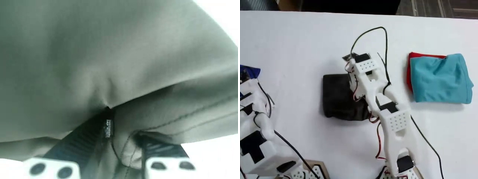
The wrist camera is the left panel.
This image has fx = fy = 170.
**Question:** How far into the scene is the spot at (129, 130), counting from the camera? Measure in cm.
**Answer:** around 11.1 cm

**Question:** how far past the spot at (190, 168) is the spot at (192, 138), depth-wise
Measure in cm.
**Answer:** around 2.4 cm

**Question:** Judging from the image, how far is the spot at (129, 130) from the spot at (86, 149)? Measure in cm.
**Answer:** around 3.2 cm

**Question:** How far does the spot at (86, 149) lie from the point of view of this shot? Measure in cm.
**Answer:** around 9.0 cm

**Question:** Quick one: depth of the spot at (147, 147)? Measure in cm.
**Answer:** around 9.0 cm

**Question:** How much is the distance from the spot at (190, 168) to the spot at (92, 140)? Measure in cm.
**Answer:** around 5.2 cm

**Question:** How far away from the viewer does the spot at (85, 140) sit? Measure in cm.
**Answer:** around 9.6 cm

